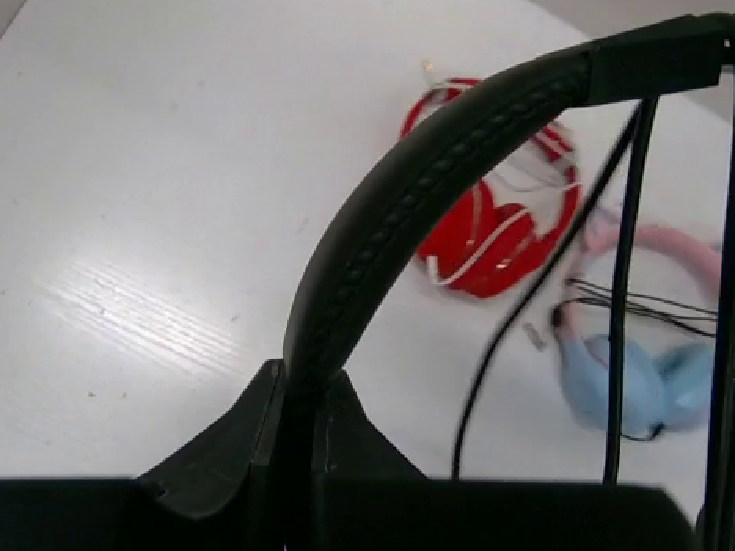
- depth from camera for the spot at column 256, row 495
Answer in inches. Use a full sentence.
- The range from the camera to the spot at column 256, row 495 is 2.8 in.
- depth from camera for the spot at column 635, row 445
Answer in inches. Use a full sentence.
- The range from the camera to the spot at column 635, row 445 is 23.3 in.
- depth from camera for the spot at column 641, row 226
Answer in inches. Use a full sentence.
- The range from the camera to the spot at column 641, row 226 is 24.0 in.
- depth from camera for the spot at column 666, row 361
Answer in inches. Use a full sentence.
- The range from the camera to the spot at column 666, row 361 is 22.2 in.
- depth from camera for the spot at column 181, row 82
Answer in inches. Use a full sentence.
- The range from the camera to the spot at column 181, row 82 is 21.5 in.
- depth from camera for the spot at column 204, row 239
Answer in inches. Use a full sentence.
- The range from the camera to the spot at column 204, row 239 is 20.8 in.
